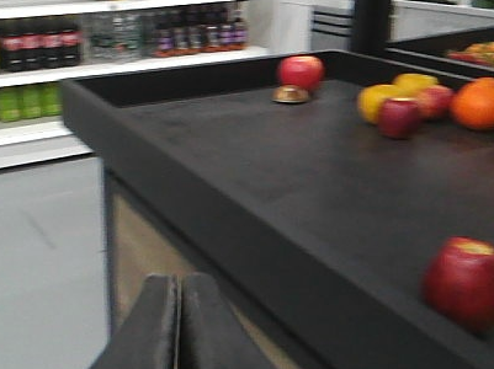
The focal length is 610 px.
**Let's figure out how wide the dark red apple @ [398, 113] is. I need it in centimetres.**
~7.5 centimeters

